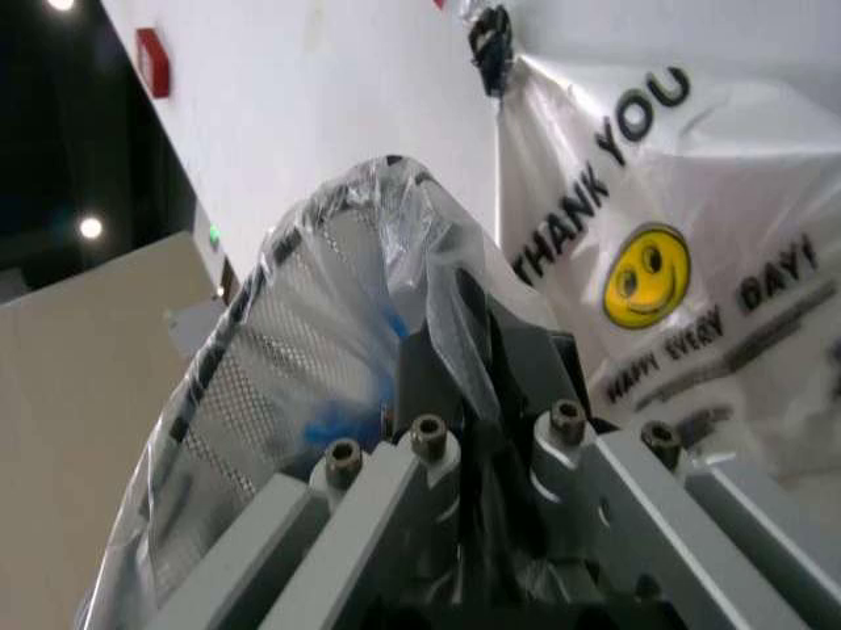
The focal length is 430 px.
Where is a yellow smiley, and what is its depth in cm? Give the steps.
Location: (647, 282)
Edge pixels: (624, 327), (673, 229)
Span in pixels = sqrt((673 - 624)^2 + (327 - 229)^2) = 110 px
Real span: about 9.7 cm
Depth = focal length * real span / span in pixels = 430 * 9.7 / 110 = 37.9 cm
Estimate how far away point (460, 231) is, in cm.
13.3
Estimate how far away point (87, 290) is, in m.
2.112
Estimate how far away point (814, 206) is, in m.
0.278
